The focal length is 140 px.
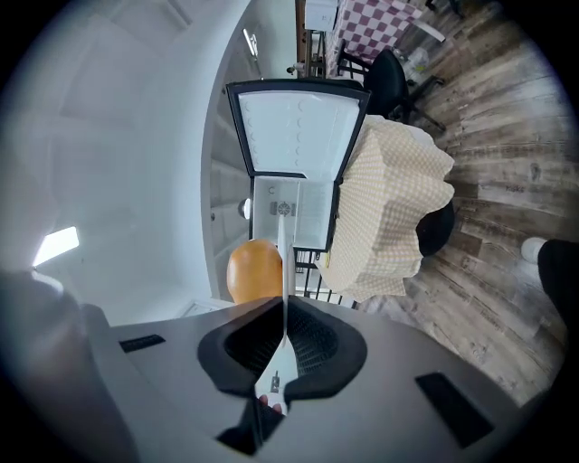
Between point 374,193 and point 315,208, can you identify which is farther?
point 315,208

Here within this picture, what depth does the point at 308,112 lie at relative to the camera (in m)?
0.370

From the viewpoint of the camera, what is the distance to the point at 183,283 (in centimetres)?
190.2

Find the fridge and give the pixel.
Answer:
[291,212]

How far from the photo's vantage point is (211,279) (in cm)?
184.1

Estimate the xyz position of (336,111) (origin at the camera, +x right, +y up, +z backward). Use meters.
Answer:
(0.154, 0.383, -0.349)

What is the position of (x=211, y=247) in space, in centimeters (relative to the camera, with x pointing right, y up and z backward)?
(-113.5, -25.8, -181.9)

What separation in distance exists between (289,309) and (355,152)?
63.1 cm

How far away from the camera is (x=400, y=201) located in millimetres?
324

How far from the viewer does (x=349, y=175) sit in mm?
576

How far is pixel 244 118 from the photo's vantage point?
0.398m

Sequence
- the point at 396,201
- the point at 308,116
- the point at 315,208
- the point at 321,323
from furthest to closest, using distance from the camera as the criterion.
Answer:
the point at 315,208
the point at 308,116
the point at 396,201
the point at 321,323

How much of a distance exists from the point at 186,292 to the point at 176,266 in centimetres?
49.2

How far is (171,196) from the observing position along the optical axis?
5.041 ft

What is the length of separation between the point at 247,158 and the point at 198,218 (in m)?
1.441

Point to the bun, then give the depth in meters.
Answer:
(254,270), 0.131 meters

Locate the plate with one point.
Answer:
[282,263]

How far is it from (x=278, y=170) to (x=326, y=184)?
0.934 feet

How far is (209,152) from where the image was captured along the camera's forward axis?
150.7 centimetres

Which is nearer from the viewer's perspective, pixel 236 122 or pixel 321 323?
pixel 321 323
